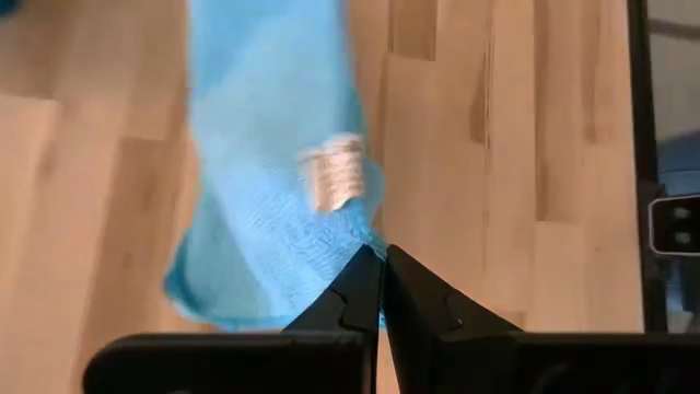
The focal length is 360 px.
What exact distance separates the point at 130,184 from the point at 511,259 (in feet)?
0.908

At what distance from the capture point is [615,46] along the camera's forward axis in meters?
0.314

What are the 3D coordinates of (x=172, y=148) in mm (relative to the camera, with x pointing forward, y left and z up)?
(243, 124, 36)

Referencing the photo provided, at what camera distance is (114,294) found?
223 millimetres

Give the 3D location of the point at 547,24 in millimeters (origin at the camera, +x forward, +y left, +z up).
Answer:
(306, -170, 153)

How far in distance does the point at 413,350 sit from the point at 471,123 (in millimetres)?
242

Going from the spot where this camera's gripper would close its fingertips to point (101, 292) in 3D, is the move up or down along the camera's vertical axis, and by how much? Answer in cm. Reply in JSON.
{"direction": "down", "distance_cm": 4.0}

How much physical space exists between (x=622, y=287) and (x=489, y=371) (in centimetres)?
31.2

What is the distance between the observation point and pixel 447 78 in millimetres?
283

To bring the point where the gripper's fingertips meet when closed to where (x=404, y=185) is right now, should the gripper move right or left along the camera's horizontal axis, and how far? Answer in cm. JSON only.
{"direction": "right", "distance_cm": 2.8}

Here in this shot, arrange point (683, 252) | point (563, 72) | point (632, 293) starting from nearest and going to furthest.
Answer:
point (683, 252) → point (632, 293) → point (563, 72)

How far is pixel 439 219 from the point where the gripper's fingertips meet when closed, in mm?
164

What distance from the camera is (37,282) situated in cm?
21.8

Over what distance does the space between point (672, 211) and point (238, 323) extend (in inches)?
12.74

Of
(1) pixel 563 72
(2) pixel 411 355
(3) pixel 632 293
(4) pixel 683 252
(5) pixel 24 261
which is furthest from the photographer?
(1) pixel 563 72

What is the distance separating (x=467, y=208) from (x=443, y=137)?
58mm

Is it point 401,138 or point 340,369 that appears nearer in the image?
point 340,369

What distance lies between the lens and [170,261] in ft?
0.760

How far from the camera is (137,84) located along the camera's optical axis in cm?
24.6

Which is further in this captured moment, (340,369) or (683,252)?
(683,252)

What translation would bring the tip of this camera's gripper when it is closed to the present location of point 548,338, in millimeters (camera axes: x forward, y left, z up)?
(-74, -10, 5)

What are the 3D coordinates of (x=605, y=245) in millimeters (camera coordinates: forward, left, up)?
(282, -204, -37)

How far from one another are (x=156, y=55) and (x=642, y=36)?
413 millimetres

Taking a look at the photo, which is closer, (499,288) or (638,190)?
(499,288)

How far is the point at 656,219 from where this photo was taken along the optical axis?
0.898ft

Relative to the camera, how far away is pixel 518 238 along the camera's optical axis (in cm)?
27.2

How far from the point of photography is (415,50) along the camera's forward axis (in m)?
0.283
